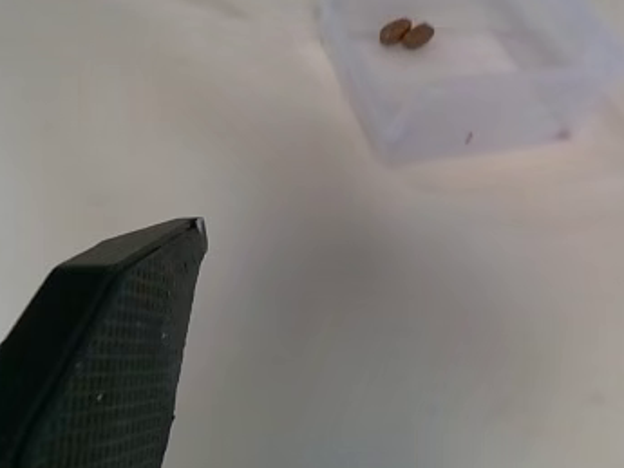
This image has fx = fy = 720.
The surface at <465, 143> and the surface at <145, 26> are 14.5 centimeters apart.
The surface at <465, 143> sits 28.4 centimeters from the camera.
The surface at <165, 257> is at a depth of 8.9 centimeters.
